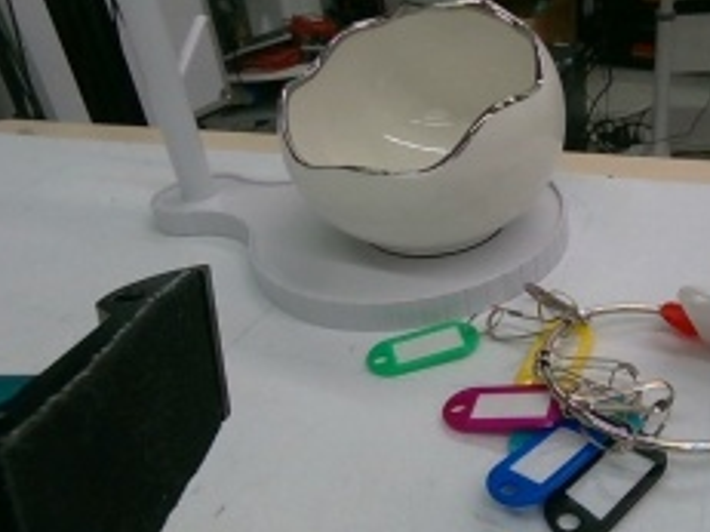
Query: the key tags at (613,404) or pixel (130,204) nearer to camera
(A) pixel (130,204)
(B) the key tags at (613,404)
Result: (B) the key tags at (613,404)
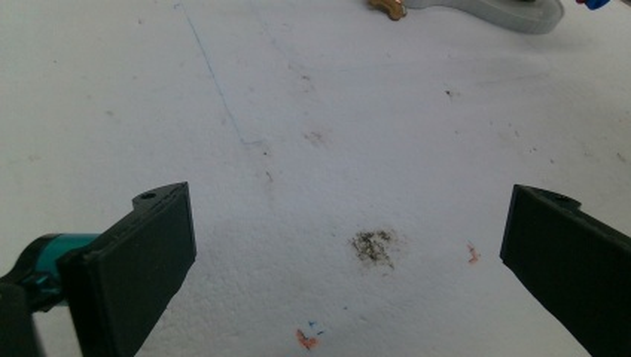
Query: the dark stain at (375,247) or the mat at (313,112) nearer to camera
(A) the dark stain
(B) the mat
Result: (A) the dark stain
